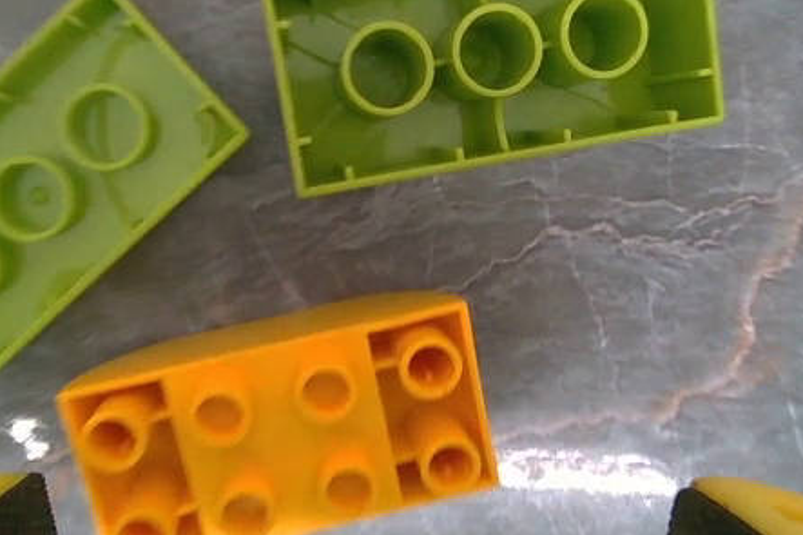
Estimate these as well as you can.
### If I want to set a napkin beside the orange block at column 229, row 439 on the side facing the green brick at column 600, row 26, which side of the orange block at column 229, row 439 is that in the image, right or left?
right

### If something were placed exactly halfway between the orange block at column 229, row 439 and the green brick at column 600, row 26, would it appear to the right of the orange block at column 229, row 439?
yes

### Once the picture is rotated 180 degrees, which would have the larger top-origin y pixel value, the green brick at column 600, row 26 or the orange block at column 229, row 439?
the green brick

